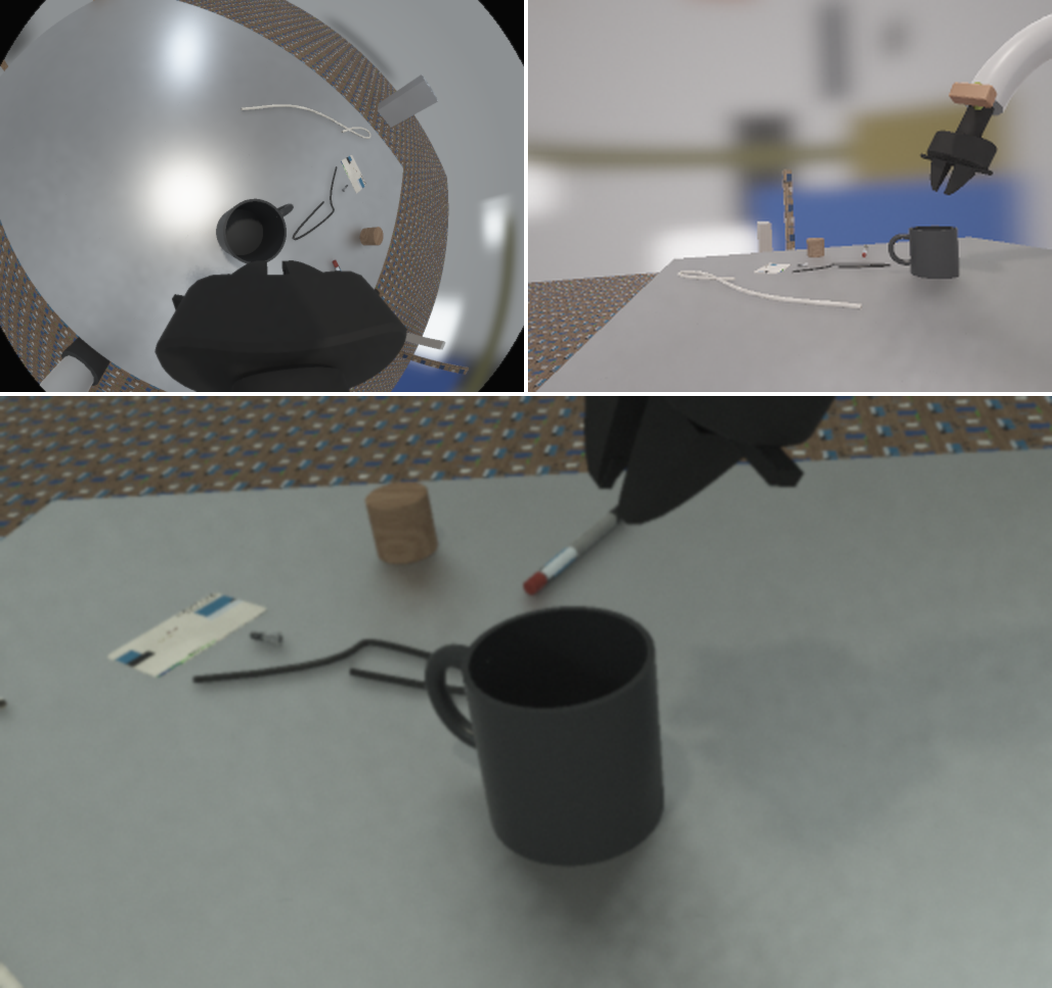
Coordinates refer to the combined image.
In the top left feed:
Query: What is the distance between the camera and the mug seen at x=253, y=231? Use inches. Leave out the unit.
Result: 11.2
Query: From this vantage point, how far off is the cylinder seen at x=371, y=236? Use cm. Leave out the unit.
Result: 33.6
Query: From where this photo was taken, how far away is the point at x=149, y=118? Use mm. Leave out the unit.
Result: 260
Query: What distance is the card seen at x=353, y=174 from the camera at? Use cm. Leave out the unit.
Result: 39.9
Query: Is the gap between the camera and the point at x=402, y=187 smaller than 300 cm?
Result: Yes.
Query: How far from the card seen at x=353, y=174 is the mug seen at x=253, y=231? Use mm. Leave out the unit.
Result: 283
